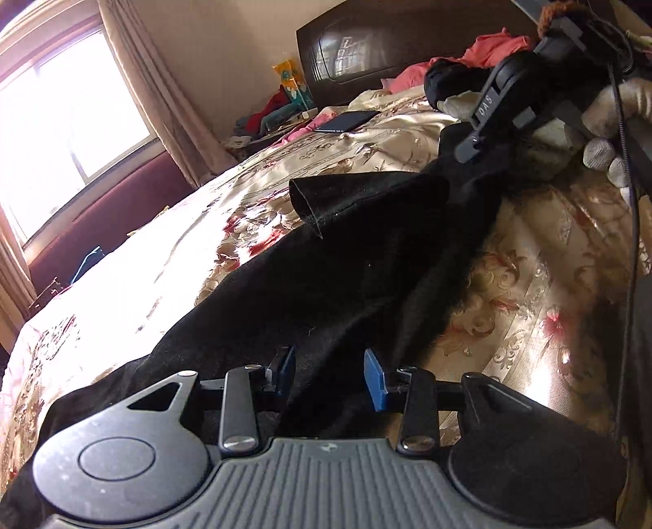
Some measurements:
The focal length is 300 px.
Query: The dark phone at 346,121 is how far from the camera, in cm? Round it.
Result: About 94 cm from the camera.
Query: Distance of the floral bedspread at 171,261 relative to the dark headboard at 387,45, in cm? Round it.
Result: Somewhere around 125 cm.
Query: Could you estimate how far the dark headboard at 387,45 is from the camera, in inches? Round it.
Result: Roughly 40 in.
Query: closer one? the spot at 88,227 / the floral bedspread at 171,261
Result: The nearer one is the floral bedspread at 171,261.
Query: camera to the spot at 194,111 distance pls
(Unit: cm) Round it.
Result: About 176 cm.
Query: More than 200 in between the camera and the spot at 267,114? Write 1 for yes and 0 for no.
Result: 0
